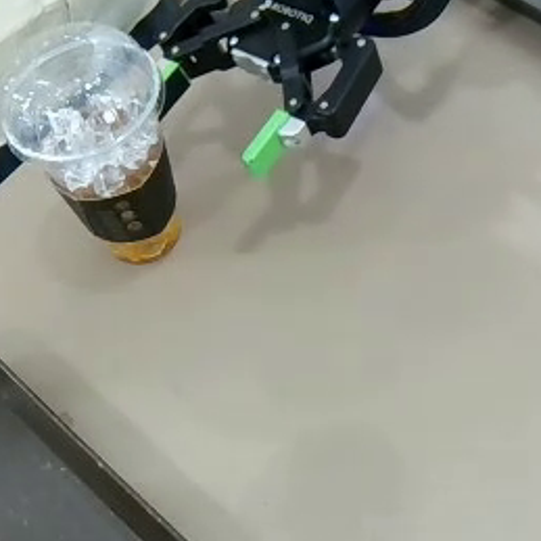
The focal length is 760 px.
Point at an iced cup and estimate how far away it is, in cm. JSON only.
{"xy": [84, 97], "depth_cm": 38.2}
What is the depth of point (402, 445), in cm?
43.8
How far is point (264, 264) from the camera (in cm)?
50.2
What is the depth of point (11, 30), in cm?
59.5
